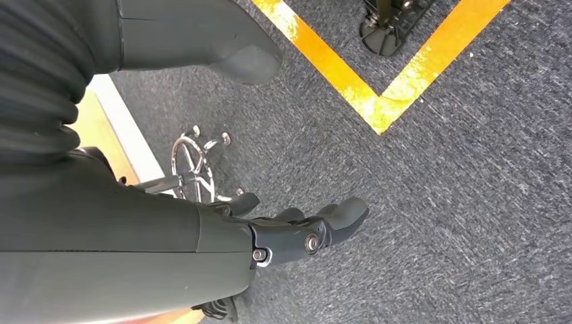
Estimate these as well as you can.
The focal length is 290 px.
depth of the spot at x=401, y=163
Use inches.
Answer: 25.0 inches
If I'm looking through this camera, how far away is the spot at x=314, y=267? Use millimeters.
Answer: 902 millimeters
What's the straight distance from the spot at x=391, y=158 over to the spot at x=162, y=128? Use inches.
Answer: 42.5 inches
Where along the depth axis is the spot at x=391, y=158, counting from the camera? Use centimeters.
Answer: 64.8 centimeters
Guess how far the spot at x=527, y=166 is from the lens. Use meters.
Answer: 0.489 meters
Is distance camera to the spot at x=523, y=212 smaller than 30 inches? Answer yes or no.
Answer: yes
